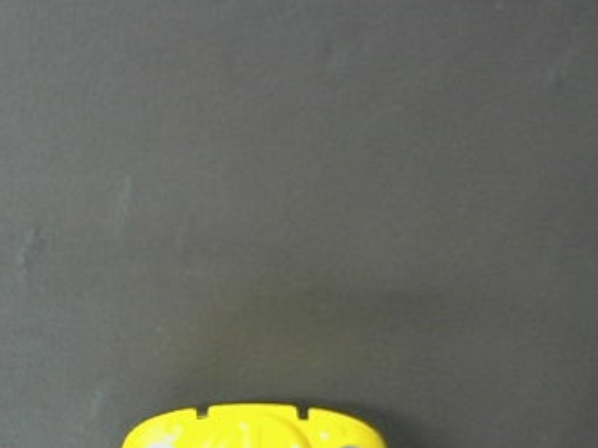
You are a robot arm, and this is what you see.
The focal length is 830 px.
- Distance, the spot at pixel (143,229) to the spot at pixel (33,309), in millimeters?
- 25mm.
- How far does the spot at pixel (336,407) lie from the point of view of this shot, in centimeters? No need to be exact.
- 15cm.
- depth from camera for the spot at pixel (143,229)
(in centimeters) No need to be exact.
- 14cm.
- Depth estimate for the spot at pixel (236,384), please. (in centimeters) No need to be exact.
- 15cm.
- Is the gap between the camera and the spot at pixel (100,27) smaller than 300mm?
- Yes.
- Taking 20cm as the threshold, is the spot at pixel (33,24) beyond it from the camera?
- No.
